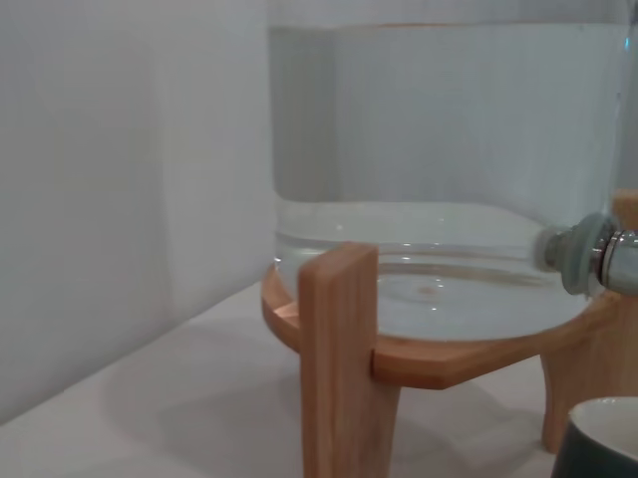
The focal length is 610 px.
quick check: the faucet located at (606,261) or the spot at pixel (217,154) closer to cam? Tell me briefly.
The faucet located at (606,261) is the nearer one.
Which of the spot at pixel (38,92) or the stand leg located at (340,367) is the shorter distance from the camera? Tell me briefly.
The stand leg located at (340,367), it seems.
Is the spot at pixel (582,271) out past 50 cm from the camera? True or false?
False.
How far off is the spot at pixel (207,245) from whoever took this picture? Tell me briefly.
That's 48.9 cm.
